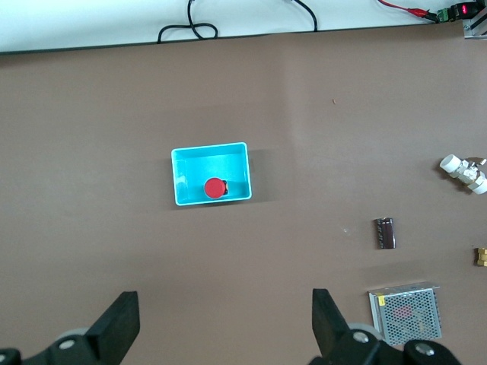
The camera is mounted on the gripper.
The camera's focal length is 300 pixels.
The red button on the left side of the tool? Answer in JSON. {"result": true}
Give the along-axis distance from the fingertip plane to the red button. [meters] Answer in JSON. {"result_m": 0.383}
In the tool frame, what's the up-or-down component of the offset to the red button from the tool axis? [meters] Answer in JSON. Positive means up. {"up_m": 0.027}
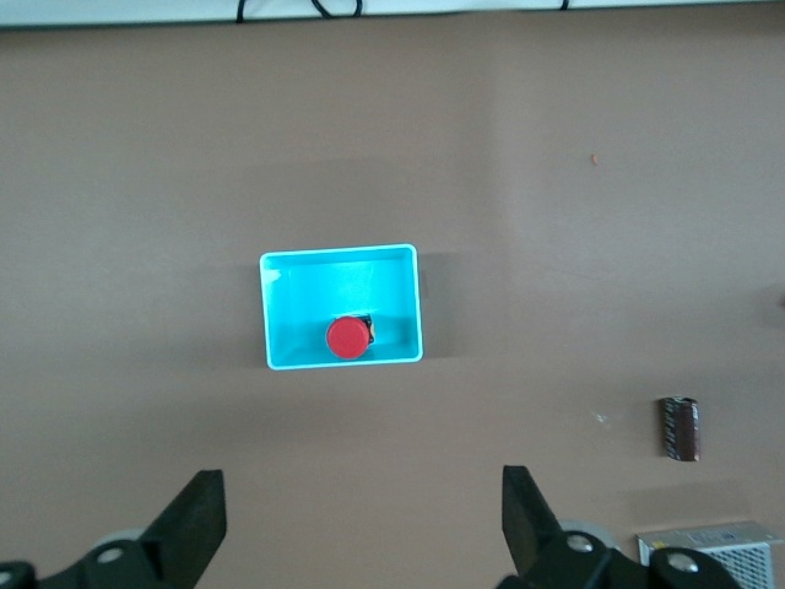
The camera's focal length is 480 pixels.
The red button on the left side of the tool? Answer in JSON. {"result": true}
Give the along-axis distance from the fingertip plane to the red button. [meters] Answer in JSON. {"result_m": 0.264}
In the tool frame, what's the up-or-down component of the offset to the red button from the tool axis? [meters] Answer in JSON. Count up as positive. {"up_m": 0.008}
